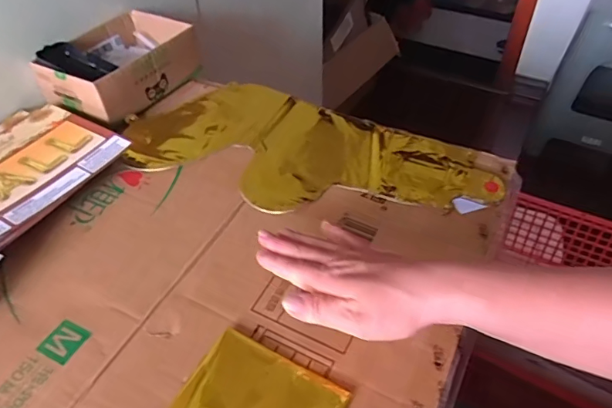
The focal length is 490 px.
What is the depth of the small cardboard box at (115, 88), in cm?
67.1
